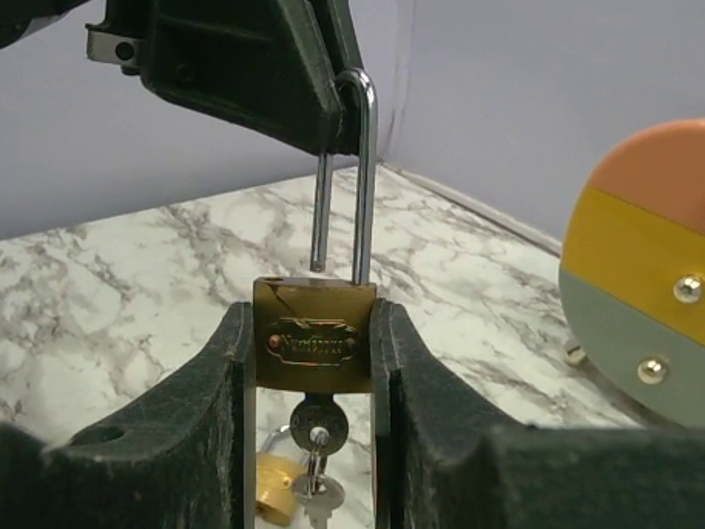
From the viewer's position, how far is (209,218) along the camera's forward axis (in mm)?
764

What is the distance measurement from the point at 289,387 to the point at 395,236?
685 millimetres

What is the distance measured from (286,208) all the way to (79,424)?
16.49 inches

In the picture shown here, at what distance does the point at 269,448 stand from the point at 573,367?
1.827 ft

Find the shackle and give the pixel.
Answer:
[364, 187]

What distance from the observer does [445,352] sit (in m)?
0.575

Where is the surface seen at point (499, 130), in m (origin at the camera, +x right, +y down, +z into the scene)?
(0.203, -0.186, 0.835)

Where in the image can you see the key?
(315, 426)

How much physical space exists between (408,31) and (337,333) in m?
0.887

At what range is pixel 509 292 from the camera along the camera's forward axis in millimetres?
682

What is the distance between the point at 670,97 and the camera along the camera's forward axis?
25.51 inches

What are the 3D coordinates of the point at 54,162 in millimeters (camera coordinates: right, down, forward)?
(-352, -120, 707)

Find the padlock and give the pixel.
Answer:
(312, 341)

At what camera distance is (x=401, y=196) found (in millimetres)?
883

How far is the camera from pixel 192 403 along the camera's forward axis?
3.44 inches

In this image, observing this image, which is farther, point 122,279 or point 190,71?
point 122,279

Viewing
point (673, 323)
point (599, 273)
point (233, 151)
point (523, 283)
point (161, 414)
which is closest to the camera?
point (161, 414)

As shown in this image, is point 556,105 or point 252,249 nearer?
point 252,249

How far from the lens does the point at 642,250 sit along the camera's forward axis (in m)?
0.475

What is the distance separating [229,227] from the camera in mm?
749
